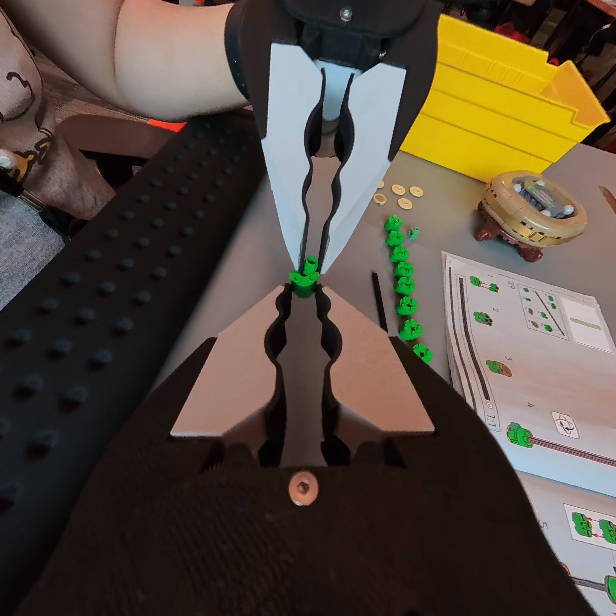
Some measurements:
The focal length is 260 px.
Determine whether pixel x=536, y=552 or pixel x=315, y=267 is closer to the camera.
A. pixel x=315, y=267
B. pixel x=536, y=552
B. pixel x=536, y=552
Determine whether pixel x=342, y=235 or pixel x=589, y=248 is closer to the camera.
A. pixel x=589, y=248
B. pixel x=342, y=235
B. pixel x=342, y=235
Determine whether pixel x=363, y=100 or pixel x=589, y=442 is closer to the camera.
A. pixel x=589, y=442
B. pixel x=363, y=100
B. pixel x=363, y=100
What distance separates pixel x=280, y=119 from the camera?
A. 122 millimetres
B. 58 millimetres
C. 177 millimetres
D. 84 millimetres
A. 122 millimetres
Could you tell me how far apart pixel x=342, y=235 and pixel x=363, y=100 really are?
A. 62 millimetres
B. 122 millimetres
A. 62 millimetres
